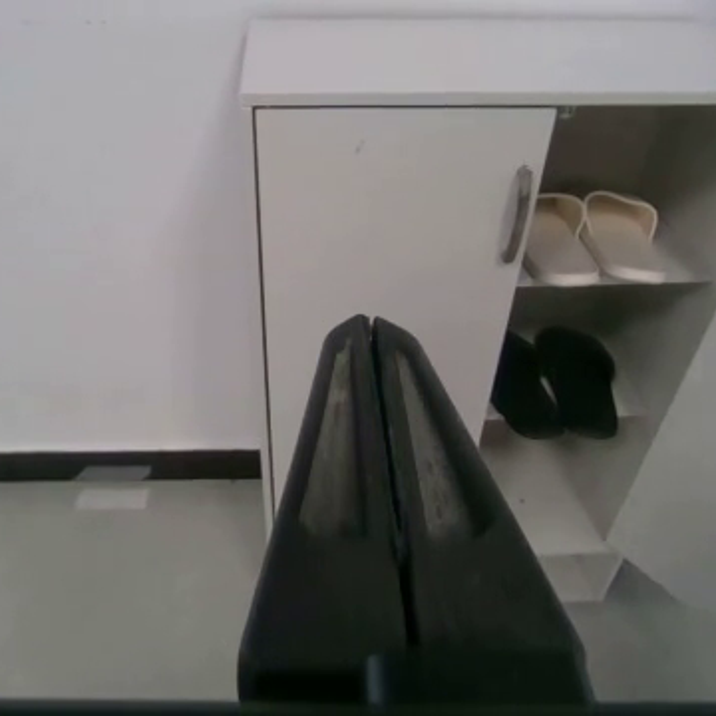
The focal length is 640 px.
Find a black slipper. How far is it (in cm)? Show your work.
Position in the image: (579, 368)
Endpoints: (552, 389), (614, 374)
Span in the image = √((614 − 552)² + (389 − 374)²) = 64 px
Real span ≈ 8.4 cm
Depth = focal length × real span ÷ span in the image = 640 × 8.4 ÷ 64 = 84.0 cm
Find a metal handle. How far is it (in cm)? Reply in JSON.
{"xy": [526, 172], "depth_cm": 51.7}
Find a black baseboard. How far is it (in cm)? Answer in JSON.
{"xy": [185, 464], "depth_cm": 111.4}
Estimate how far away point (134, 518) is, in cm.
106.9
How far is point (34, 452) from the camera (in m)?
1.077
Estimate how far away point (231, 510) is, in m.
1.088
